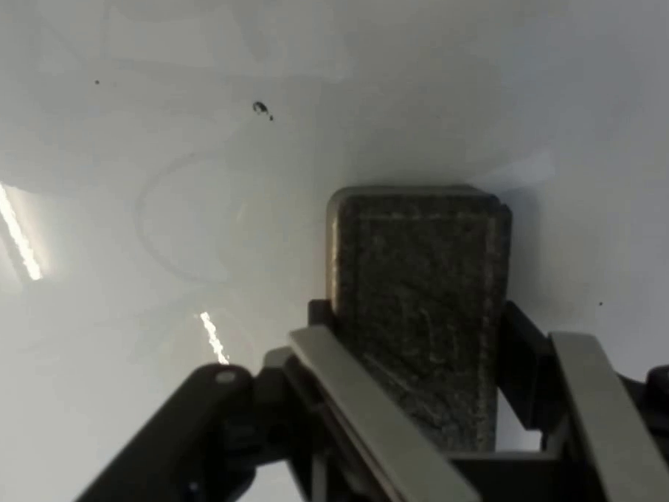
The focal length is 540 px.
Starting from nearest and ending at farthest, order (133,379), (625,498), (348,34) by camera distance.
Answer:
(625,498) < (348,34) < (133,379)

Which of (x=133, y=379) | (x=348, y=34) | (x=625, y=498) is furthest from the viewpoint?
(x=133, y=379)

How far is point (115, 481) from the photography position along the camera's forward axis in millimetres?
81

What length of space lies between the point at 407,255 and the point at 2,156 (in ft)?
0.433

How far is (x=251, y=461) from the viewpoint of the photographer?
0.113 m

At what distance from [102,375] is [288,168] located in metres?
0.098

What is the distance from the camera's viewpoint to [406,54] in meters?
0.171

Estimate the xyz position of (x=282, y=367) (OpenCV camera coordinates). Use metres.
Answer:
(-0.012, 0.027, 0.126)

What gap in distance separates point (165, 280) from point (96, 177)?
0.132ft

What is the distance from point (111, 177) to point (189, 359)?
67mm

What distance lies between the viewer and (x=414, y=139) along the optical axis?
17.7 cm

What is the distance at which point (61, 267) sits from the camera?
0.180m

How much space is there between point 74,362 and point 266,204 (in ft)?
0.290

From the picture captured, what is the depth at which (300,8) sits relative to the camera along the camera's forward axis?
164mm

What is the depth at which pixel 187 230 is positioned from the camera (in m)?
0.179

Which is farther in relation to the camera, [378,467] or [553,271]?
[553,271]

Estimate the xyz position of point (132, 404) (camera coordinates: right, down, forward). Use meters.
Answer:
(-0.072, 0.055, 0.190)

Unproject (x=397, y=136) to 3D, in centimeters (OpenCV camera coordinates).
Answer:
(2.0, -3.7, 17.7)

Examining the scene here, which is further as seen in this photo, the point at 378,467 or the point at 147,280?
the point at 147,280

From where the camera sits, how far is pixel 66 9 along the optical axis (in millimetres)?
158

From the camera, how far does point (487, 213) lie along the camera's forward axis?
6.08 inches

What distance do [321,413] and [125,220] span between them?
0.108 metres
